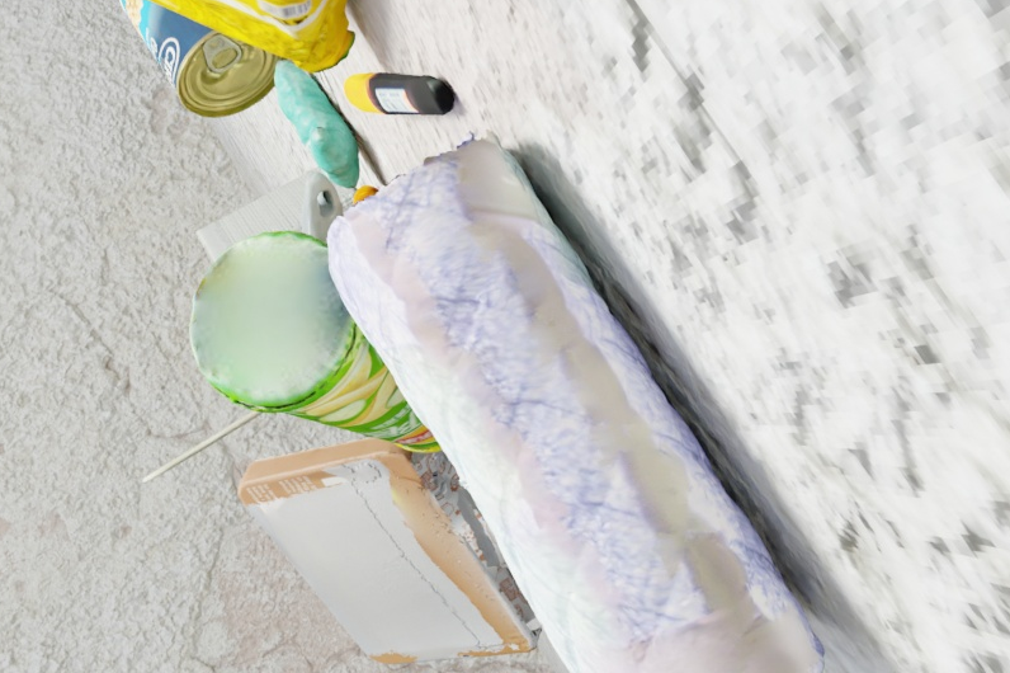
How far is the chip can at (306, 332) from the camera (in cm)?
53.6
